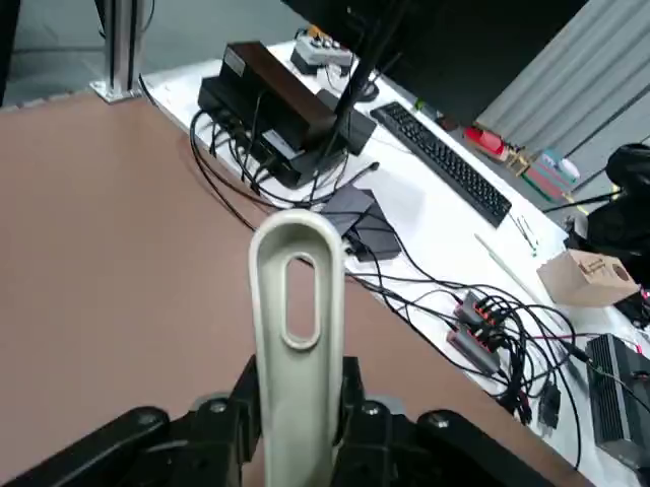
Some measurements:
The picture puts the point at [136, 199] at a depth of 0.582 m.
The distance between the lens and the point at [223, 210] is 0.640 m.
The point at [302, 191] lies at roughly 0.754 m from the camera.
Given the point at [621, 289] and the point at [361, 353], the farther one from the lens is the point at [621, 289].
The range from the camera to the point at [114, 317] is 0.471 m.
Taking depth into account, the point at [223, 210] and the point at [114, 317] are 0.240 m apart.
